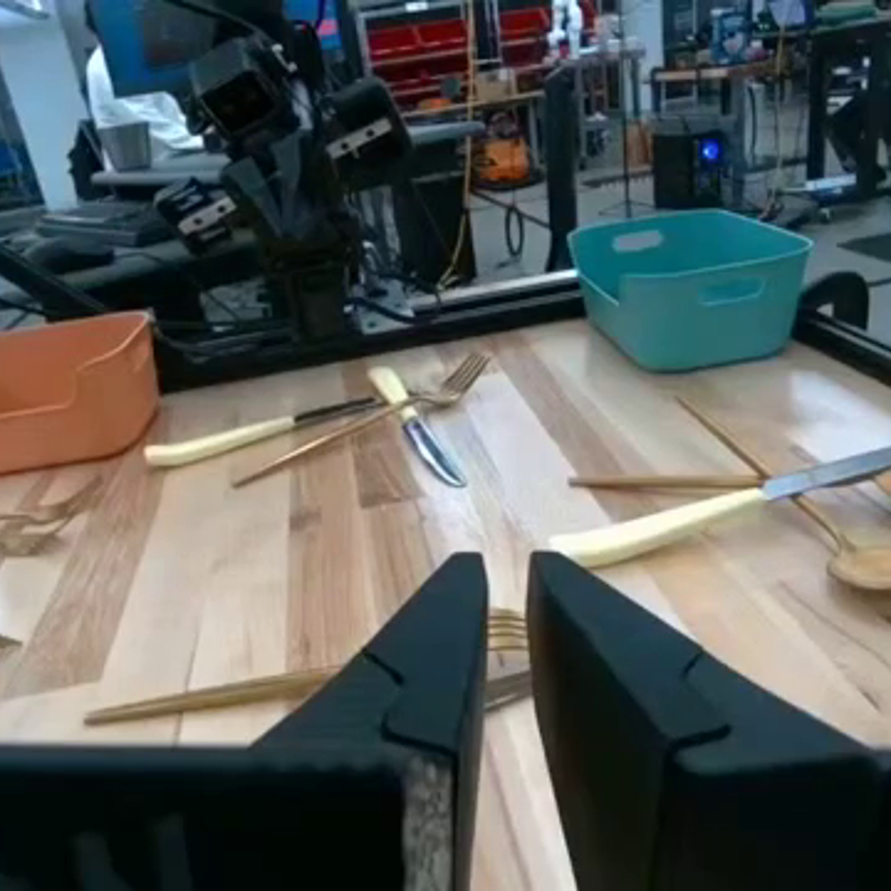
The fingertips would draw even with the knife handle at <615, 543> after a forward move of 10.3 in.
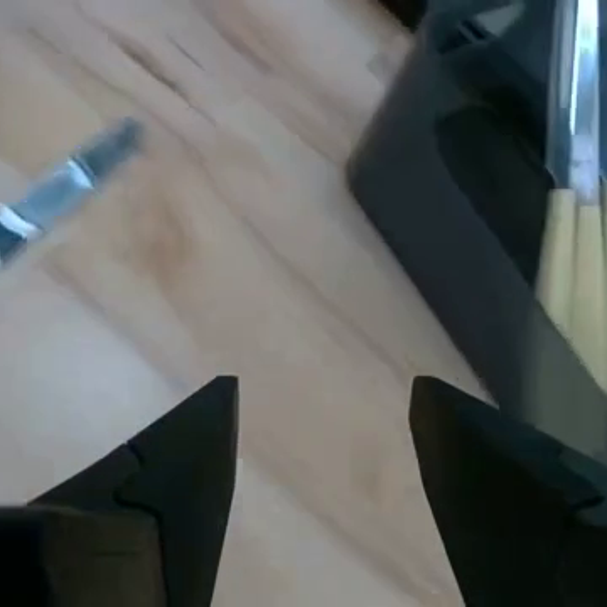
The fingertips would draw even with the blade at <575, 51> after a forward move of 6.4 in.
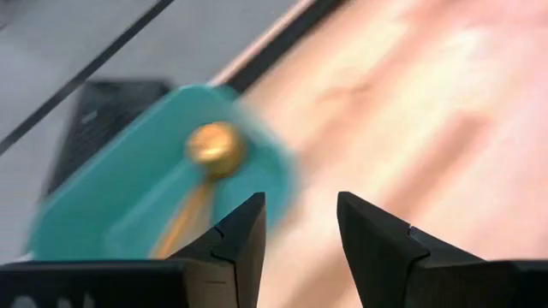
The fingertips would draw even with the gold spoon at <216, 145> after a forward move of 6.6 in.
